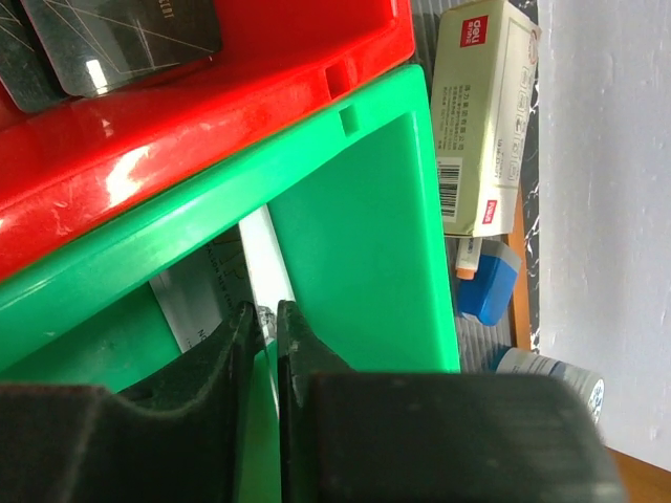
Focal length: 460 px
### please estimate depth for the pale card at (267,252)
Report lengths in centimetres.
Approximately 18.9 centimetres.

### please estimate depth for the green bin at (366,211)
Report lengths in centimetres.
Approximately 15.0 centimetres.

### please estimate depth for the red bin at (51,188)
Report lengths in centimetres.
Approximately 6.5 centimetres.

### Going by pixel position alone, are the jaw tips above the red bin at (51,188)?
No.

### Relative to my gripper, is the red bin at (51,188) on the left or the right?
Left.

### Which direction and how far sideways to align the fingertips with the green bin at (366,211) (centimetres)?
Right: 3.4 centimetres.

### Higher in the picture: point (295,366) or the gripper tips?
The gripper tips.

